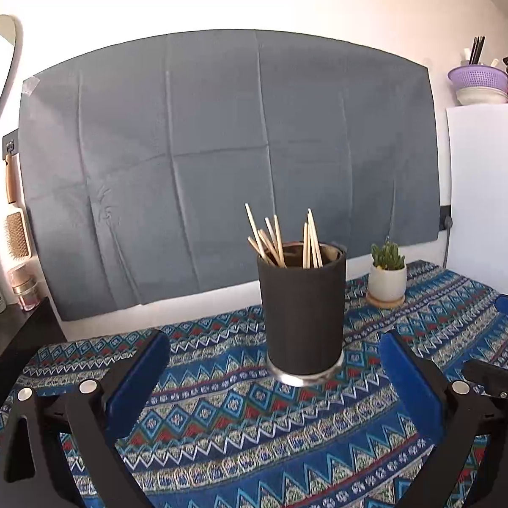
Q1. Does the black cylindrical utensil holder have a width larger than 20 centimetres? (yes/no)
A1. No.

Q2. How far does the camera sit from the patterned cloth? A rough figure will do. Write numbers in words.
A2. Twenty-three centimetres.

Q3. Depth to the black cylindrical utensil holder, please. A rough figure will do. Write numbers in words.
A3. Twenty-eight centimetres.

